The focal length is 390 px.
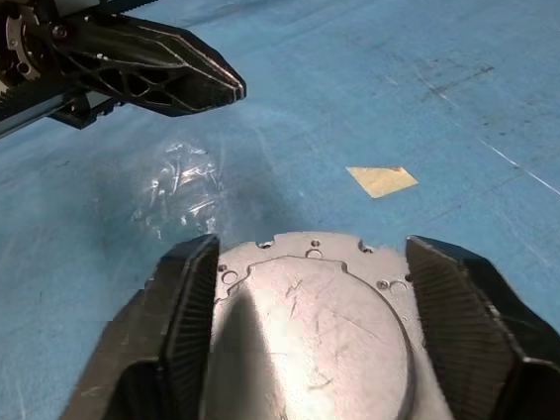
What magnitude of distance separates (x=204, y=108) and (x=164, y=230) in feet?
0.322

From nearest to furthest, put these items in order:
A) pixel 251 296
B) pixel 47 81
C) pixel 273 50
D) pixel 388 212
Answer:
pixel 251 296
pixel 47 81
pixel 388 212
pixel 273 50

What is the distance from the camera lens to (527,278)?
151mm

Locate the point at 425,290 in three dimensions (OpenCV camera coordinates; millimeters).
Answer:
(34, 19, 92)

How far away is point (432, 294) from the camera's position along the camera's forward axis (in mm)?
89

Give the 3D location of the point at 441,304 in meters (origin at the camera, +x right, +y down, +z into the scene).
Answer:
(0.035, 0.021, 0.085)

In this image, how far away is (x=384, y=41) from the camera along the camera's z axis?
31.0 cm

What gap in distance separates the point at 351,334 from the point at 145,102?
0.105 meters

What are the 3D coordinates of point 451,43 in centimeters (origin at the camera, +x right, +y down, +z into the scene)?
(12.7, -12.3, 28.8)

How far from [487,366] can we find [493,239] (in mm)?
114

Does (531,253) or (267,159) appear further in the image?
(267,159)

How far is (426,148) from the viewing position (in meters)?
0.213

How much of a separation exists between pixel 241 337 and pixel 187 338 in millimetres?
20

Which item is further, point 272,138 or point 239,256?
point 272,138

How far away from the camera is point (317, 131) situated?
24.3cm

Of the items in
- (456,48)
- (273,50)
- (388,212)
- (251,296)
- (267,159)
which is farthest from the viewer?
(273,50)

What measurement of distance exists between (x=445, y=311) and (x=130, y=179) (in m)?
0.218

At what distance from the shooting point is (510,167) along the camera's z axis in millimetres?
192

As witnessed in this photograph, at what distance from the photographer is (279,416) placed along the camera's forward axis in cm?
7.5

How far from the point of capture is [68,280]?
0.201 metres

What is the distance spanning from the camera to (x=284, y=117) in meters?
0.261

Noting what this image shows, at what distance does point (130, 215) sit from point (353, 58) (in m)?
0.202

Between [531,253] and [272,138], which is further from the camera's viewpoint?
[272,138]
